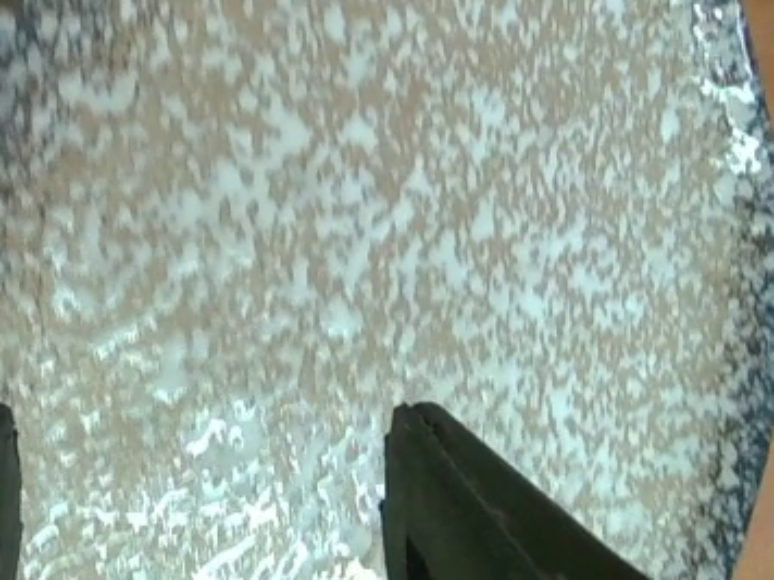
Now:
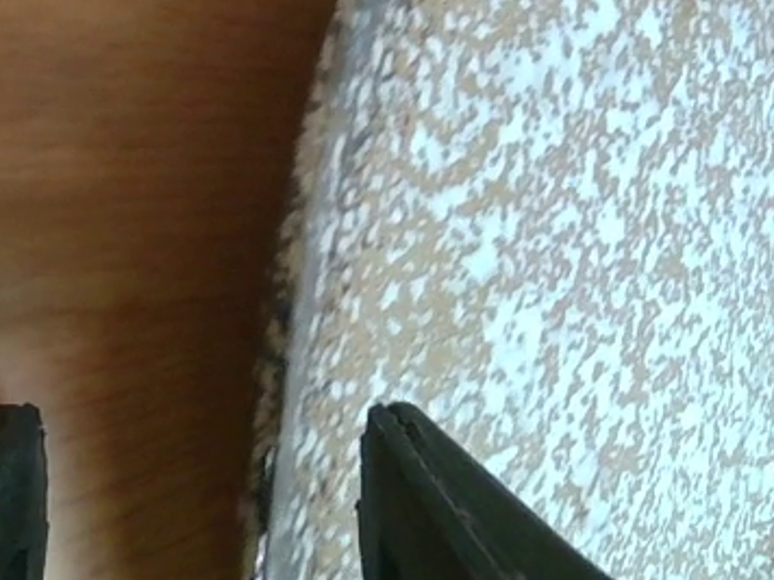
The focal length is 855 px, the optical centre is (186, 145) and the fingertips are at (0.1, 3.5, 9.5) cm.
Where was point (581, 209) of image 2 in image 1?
[296, 314]
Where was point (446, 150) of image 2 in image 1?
[101, 296]
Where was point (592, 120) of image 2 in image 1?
[295, 232]
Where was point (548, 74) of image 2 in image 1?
[224, 205]
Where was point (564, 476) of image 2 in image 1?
[326, 553]
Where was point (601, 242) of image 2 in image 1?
[330, 337]
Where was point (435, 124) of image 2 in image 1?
[80, 277]
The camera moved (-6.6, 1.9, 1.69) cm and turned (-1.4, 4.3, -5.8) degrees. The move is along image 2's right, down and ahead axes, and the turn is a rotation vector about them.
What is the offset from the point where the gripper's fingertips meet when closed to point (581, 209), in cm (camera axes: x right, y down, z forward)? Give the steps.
In image 1: (296, 314)
Lens distortion: small
With the camera's turn undone = (296, 314) rotated by (1.4, -4.3, 5.8) degrees = (215, 298)
Disparity in x = 215 - 581 = -366 px
Pixels from centre = 215 - 186 = 29 px
Depth = (focal length · move right - pixels from centre · move ahead) / disparity = (855 · (-6.6) - 29 · 1.69) / (-366) = (-5643 - 49.01) / (-366) = -5692.01 / (-366) = 15.6 cm
Right of the camera = (x - centre x) · depth / focal length = (581 - 186) · 15.6 / 855 = 7.2 cm
Down from the camera = (y - centre y) · depth / focal length = (209 - 145) · 15.6 / 855 = 1.2 cm
From the fingertips = (right, down, depth) - fingertips = (7.2, 1.2, 15.6) - (0.1, 3.5, 9.5) = (7.1, -2.3, 6.1) cm
If I closed now, would that point be between the fingertips? no
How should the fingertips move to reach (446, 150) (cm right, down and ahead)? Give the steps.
In image 1: (101, 296)
Lens distortion: small
With the camera's turn undone = (101, 296) rotated by (1.4, -4.3, 5.8) degrees = (22, 263)
Disparity in x = 22 - 446 = -424 px
Pixels from centre = 22 - 186 = -164 px
Depth = (focal length · move right - pixels from centre · move ahead) / disparity = (855 · (-6.6) - (-164) · 1.69) / (-424) = (-5643 - (-277.16)) / (-424) = -5365.84 / (-424) = 12.7 cm
Right of the camera = (x - centre x) · depth / focal length = (446 - 186) · 12.7 / 855 = 3.9 cm
Down from the camera = (y - centre y) · depth / focal length = (150 - 145) · 12.7 / 855 = 0.1 cm
From the fingertips = (right, down, depth) - fingertips = (3.9, 0.1, 12.7) - (0.1, 3.5, 9.5) = (3.8, -3.4, 3.2) cm
If I closed now, would that point be between the fingertips? no
